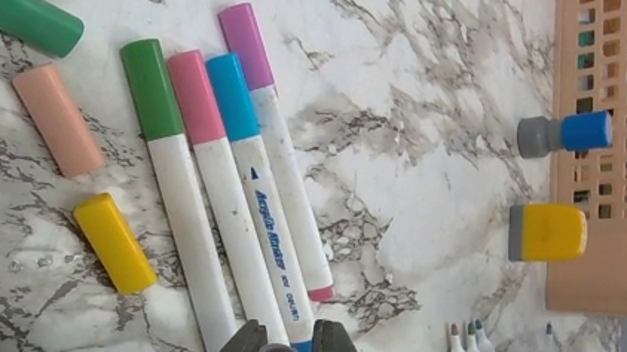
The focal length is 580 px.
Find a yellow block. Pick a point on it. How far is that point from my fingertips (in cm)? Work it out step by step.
Where the fingertips would meet: pixel (290, 334), depth ~ 14.9 cm
Yellow block: pixel (103, 225), depth ~ 17.0 cm
Forward = object depth - fingertip depth = 17.0 - 14.9 = 2.1 cm
Right of the fingertips ~ -5.6 cm
Down from the fingertips ~ -2.9 cm
Straight-line distance = sqrt(forward**2 + right**2 + down**2) = sqrt(2.1**2 + (-5.6)**2 + (-2.9)**2) = 6.6 cm
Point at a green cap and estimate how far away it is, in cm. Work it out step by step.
Position in the image: (143, 61)
Edges: (137, 42), (165, 136)
Size in pixels = sqrt((165 - 137)**2 + (136 - 42)**2) = 98 px
True size ~ 2.9 cm
Depth = focal length * true size / size in pixels = 580 * 2.9 / 98 = 17.2 cm
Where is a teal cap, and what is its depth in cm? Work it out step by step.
Position in the image: (226, 75)
Edges: (220, 55), (245, 138)
Size in pixels = sqrt((245 - 220)**2 + (138 - 55)**2) = 87 px
True size ~ 3.0 cm
Depth = focal length * true size / size in pixels = 580 * 3.0 / 87 = 20.0 cm
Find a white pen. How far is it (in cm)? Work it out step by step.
Position in the image: (239, 24)
Edges: (233, 6), (326, 300)
Size in pixels = sqrt((326 - 233)**2 + (300 - 6)**2) = 308 px
True size ~ 12.2 cm
Depth = focal length * true size / size in pixels = 580 * 12.2 / 308 = 23.0 cm
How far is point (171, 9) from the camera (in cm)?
19.8
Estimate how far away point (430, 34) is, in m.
0.34
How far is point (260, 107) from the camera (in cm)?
22.1
